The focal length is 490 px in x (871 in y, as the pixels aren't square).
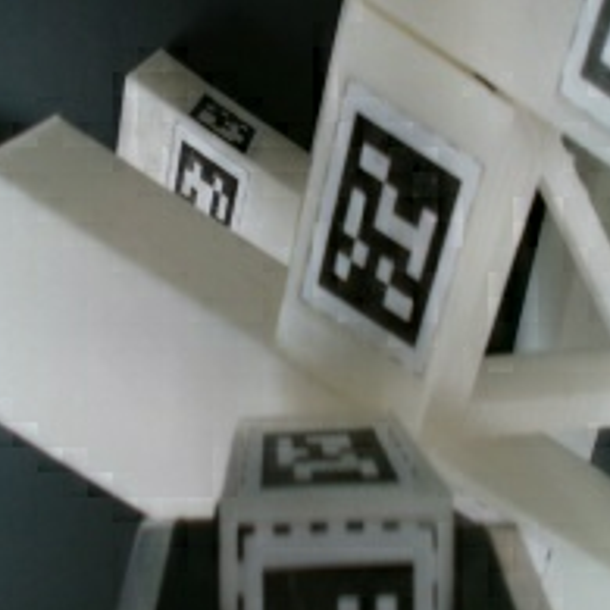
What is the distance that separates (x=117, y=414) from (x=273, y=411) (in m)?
0.033

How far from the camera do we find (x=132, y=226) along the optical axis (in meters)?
0.095

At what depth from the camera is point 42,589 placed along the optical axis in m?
0.230

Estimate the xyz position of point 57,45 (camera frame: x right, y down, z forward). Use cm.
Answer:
(-9.3, -5.5, 18.4)

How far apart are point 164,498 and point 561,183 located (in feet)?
0.259

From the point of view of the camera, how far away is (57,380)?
3.87 inches

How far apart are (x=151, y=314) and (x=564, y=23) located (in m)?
0.075

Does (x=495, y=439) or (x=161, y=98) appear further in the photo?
(x=161, y=98)

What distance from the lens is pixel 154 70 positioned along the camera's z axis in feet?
0.544

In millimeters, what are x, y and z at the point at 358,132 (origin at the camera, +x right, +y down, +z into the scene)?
(9, -16, 82)

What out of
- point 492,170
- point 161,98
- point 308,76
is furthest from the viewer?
point 308,76

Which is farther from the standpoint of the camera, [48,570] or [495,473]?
[48,570]

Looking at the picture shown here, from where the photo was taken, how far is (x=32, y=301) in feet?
0.308

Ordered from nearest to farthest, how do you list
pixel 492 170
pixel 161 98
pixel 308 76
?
1. pixel 492 170
2. pixel 161 98
3. pixel 308 76

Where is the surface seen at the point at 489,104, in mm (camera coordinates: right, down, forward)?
(29, -18, 78)

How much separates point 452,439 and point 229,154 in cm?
9.1

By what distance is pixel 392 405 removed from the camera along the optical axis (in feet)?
0.285

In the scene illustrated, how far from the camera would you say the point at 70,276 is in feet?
0.302

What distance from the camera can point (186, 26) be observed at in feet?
0.590

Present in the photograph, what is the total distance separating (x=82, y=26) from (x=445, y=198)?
153 millimetres

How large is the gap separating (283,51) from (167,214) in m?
0.090

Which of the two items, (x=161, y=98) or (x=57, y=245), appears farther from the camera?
(x=161, y=98)

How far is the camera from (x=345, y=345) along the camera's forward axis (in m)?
0.086
